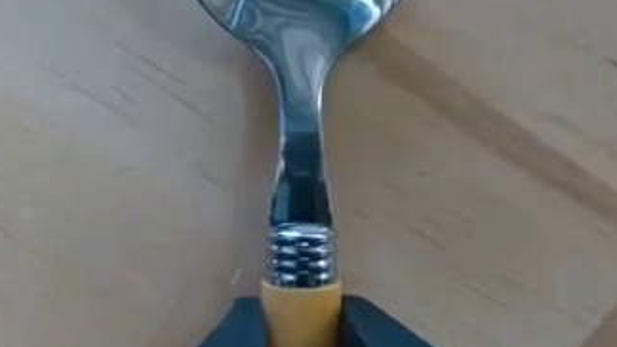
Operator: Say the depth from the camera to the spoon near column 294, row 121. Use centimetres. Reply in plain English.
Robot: The spoon near column 294, row 121 sits 9.3 cm from the camera.
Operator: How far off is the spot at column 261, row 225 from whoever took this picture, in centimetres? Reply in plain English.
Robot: The distance between the lens and the spot at column 261, row 225 is 10.5 cm.
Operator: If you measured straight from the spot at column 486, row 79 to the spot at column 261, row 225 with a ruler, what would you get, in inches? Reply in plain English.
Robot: The distance of the spot at column 486, row 79 from the spot at column 261, row 225 is about 1.7 in.
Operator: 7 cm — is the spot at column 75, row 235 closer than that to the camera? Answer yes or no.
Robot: No
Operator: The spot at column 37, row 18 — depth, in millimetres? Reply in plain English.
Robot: From where the picture was taken, the spot at column 37, row 18 is about 100 mm away.
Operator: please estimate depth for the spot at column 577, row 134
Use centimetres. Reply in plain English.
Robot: Seen from the camera, the spot at column 577, row 134 lies at a depth of 10.5 cm.
